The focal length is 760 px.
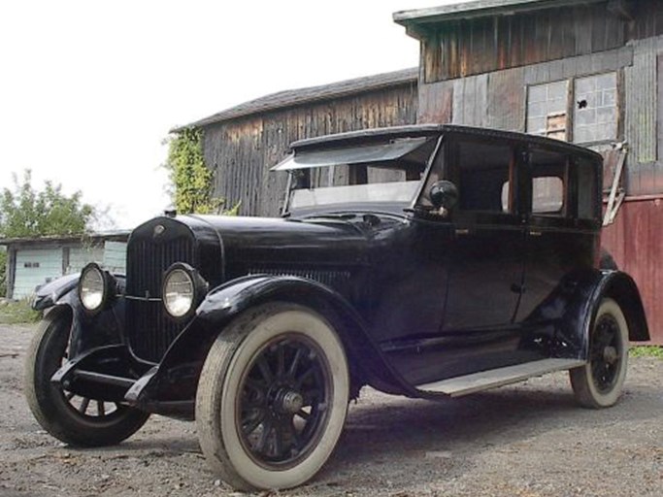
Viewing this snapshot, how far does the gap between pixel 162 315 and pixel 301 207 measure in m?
1.59

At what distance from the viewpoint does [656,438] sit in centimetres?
478

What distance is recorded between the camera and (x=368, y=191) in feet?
16.5

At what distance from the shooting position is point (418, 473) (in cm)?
385

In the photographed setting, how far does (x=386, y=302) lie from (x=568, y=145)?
2.31m

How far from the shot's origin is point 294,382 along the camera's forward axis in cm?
377

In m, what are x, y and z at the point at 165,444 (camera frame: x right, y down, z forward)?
(-1.02, 1.20, 4.66)

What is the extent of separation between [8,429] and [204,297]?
2.19m

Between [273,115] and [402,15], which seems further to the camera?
[273,115]

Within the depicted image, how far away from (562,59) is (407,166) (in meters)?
7.79

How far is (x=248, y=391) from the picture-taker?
3658 mm

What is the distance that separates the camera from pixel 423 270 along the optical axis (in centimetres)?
471

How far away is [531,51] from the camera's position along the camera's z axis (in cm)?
1202

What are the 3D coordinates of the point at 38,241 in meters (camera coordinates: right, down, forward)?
(-9.51, -0.24, 24.53)

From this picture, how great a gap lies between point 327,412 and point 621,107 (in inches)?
343

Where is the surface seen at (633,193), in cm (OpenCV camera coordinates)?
(433, -79, 1086)

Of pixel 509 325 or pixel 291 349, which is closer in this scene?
pixel 291 349

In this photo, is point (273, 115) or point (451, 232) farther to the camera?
point (273, 115)

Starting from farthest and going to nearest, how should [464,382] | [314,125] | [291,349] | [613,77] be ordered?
[314,125]
[613,77]
[464,382]
[291,349]

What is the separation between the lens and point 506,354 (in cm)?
540

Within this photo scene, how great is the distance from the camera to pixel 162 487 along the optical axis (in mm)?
3566

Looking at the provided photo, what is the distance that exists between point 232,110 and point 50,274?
913 centimetres

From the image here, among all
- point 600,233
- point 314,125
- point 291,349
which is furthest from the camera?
point 314,125
